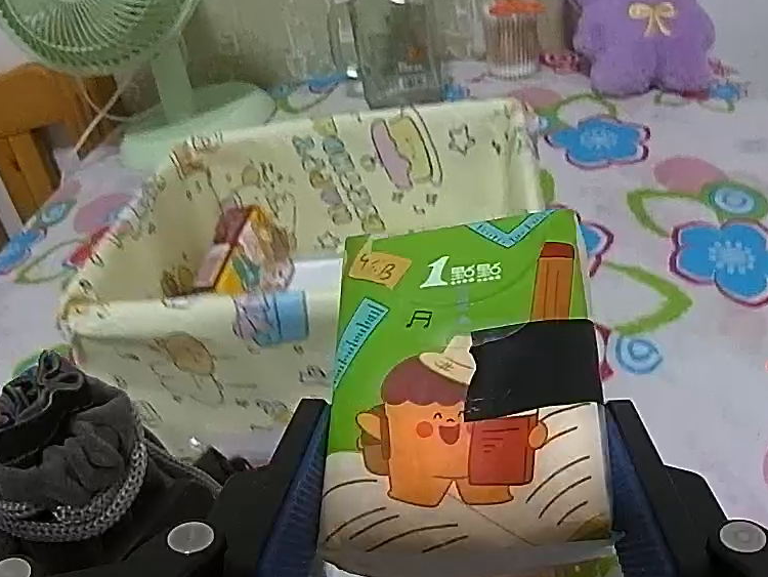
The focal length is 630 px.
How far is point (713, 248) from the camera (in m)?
0.359
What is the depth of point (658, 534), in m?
0.078
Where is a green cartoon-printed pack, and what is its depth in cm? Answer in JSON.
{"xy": [467, 457], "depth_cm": 10.1}
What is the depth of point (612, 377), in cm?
28.9
